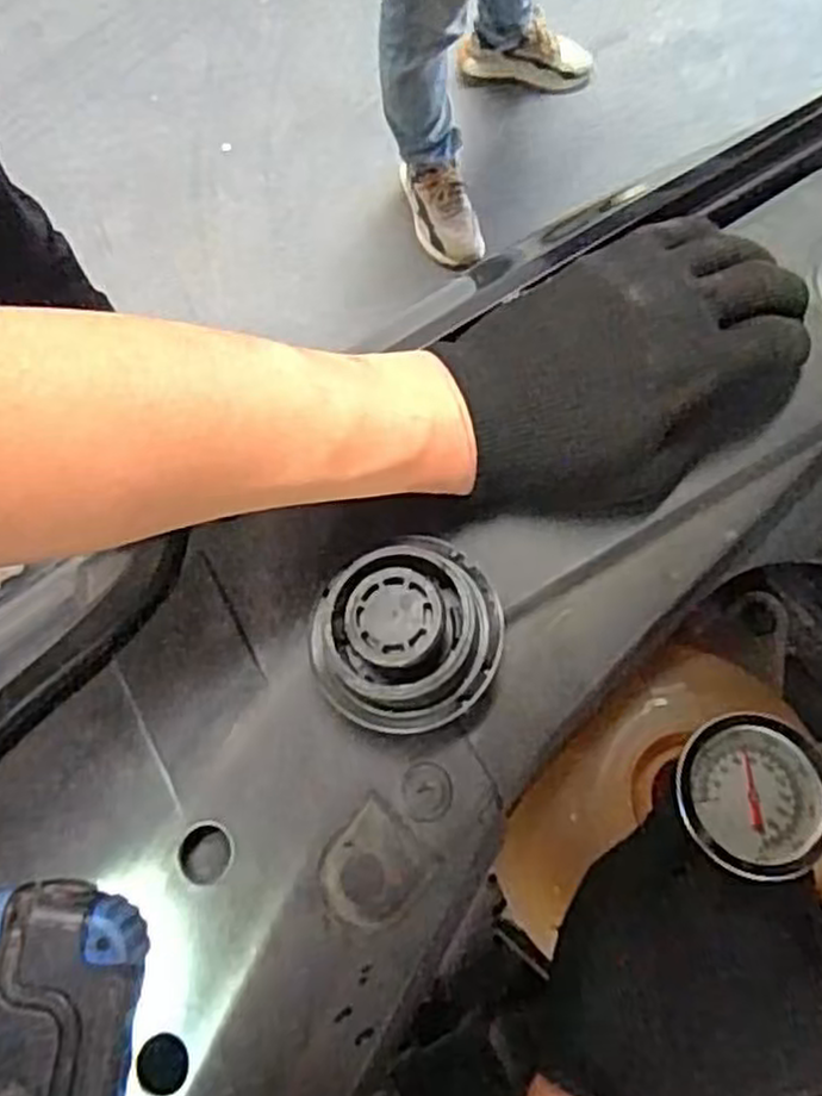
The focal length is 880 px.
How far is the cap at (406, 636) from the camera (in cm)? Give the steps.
Edge pixels: (406, 538), (406, 736)
True size ≈ 7.5 cm
Size in the image = 736 - 538 = 198 px
Distance = focal length · true size / size in the image = 880 · 7.5 / 198 = 33.3 cm
